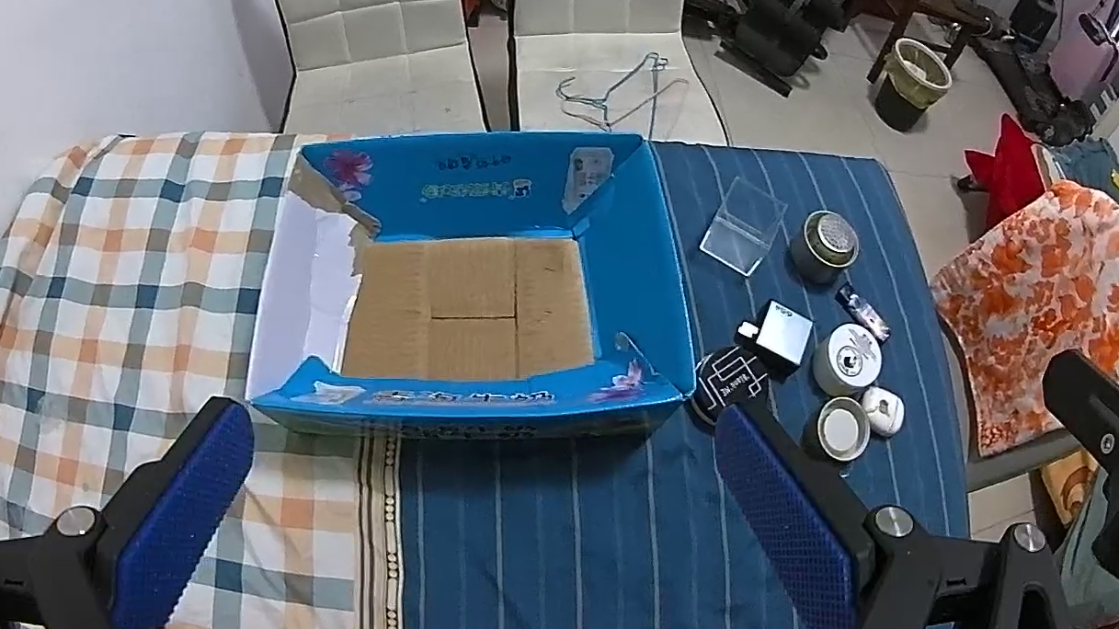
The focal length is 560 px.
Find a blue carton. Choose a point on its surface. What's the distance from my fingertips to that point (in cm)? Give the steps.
Where the fingertips would meet: pixel (478, 380), depth ≈ 13.1 cm
Blue carton: pixel (592, 188), depth ≈ 54.0 cm
Ahead = object depth - fingertip depth = 54.0 - 13.1 = 40.9 cm
Right of the fingertips ≈ 11.1 cm
Down from the fingertips ≈ -7.8 cm
Straight-line distance = sqrt(ahead^2 + right^2 + down^2) = sqrt(40.9^2 + 11.1^2 + (-7.8)^2) = 43.1 cm
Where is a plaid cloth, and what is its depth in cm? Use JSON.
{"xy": [117, 305], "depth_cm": 55.0}
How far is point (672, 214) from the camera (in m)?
0.587
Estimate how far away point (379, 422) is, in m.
0.407
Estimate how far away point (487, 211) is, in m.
0.560
